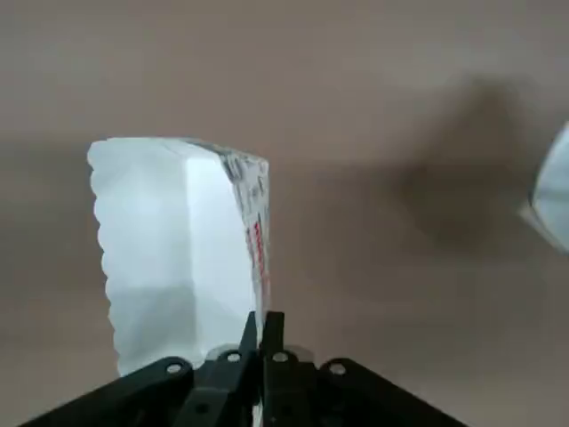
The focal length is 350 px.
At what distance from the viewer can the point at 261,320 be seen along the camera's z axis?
5.44 inches

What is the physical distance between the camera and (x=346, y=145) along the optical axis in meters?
0.310

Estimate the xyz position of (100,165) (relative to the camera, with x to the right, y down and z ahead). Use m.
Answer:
(-0.079, -0.022, 0.145)

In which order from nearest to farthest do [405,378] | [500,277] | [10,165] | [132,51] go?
[132,51] → [10,165] → [500,277] → [405,378]

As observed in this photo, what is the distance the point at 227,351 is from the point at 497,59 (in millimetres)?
327

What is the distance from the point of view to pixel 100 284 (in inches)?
13.30

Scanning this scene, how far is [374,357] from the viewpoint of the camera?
14.57 inches

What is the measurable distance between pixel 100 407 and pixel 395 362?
34.9 cm

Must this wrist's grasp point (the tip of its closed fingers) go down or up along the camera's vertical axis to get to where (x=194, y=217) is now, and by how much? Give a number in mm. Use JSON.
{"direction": "up", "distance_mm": 51}

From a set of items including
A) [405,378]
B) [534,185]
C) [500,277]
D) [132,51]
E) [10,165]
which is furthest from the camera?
[405,378]

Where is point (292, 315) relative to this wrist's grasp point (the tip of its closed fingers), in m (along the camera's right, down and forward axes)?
(0.014, 0.048, 0.196)

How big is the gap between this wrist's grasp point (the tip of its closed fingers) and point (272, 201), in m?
0.178

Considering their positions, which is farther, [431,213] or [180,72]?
[431,213]

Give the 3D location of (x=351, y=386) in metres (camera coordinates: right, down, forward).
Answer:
(0.018, 0.046, 0.095)

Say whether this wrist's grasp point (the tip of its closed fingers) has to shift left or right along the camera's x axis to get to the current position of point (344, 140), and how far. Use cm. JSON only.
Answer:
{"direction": "right", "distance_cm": 6.1}

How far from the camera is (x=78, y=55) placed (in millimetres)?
284

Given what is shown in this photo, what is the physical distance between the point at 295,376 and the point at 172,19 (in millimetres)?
292

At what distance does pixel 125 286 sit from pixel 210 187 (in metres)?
0.059

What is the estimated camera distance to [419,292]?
0.352 metres

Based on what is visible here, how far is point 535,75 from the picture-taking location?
0.983 feet

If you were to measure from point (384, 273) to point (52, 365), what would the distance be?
1.177 feet

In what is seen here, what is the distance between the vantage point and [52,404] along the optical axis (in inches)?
14.55

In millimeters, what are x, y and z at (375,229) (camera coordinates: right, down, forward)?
(86, 10, 332)

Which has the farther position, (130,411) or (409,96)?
(409,96)

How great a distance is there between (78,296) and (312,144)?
273 millimetres

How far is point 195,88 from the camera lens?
29.4 centimetres
